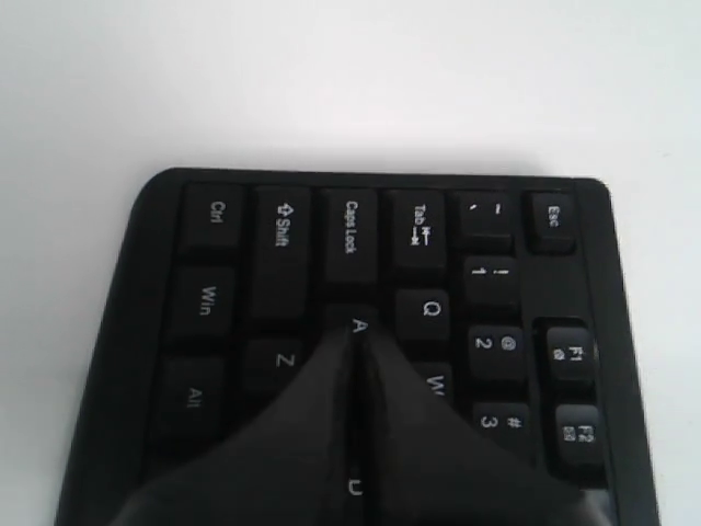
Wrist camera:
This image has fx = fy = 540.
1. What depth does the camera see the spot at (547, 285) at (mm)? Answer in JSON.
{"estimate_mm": 148}
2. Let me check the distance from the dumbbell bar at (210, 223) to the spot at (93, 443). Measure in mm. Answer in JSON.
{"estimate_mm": null}
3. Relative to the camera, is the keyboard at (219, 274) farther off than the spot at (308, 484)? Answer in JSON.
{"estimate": true}
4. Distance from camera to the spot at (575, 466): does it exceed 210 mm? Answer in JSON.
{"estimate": false}
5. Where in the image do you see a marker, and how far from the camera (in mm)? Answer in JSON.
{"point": null, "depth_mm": null}
